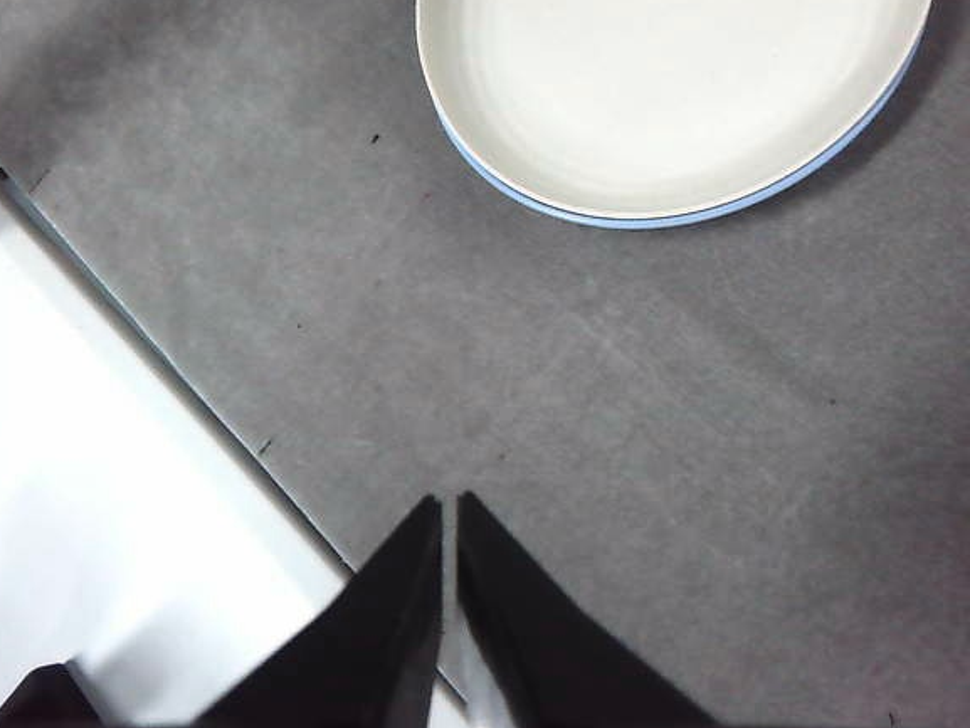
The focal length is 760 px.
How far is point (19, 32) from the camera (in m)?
0.471
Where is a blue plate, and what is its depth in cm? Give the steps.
Pixel: (685, 217)
Opposite edges: (426, 83), (898, 83)
Size in pixels = 898 − 426 = 472 px
Real size ≈ 18.2 cm
Distance from the camera = focal length × real size / size in pixels = 760 × 18.2 / 472 = 29.3 cm
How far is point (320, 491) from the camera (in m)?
0.341
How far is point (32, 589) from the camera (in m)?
0.377
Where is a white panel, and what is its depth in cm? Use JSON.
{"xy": [81, 493], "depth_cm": 37.8}
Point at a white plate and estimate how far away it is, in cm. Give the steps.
Pixel: (676, 63)
Opposite edges: (427, 83), (898, 83)
Size in pixels = 898 − 427 = 471 px
Real size ≈ 18.1 cm
Distance from the camera = focal length × real size / size in pixels = 760 × 18.1 / 471 = 29.2 cm
